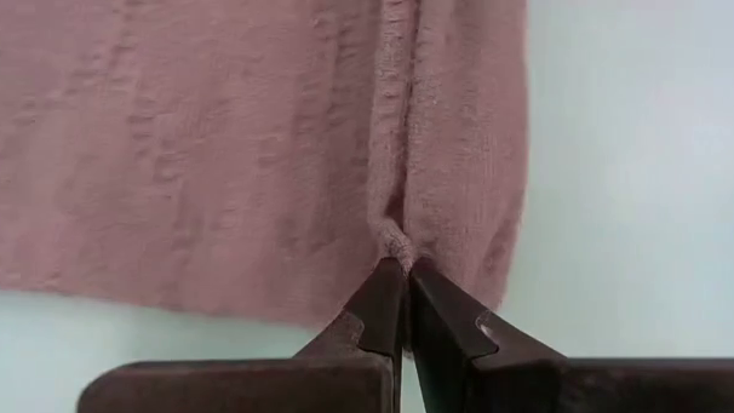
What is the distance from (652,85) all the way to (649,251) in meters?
0.083

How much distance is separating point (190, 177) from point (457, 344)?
118 mm

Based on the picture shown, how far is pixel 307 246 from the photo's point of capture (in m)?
0.147

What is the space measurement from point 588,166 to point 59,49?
0.221 meters

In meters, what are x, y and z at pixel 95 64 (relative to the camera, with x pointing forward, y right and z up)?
(0.145, -0.101, 0.053)

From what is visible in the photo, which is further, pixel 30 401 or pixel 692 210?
pixel 692 210

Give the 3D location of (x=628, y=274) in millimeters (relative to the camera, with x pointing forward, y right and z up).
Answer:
(172, 116, -30)

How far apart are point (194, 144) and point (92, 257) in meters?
0.053

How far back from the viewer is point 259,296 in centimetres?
14.2

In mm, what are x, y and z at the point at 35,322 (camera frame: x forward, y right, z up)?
(132, -113, -40)

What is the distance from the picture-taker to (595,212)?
0.575 ft

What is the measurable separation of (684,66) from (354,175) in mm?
183

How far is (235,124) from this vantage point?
0.148 meters

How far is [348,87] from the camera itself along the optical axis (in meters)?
0.152

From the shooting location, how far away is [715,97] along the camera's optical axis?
0.648 ft

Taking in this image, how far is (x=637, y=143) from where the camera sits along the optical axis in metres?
0.185

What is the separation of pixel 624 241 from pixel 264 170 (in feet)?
0.524

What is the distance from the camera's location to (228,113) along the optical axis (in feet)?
0.488

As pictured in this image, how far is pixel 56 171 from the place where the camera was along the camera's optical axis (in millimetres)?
139

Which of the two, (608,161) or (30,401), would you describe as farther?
(608,161)
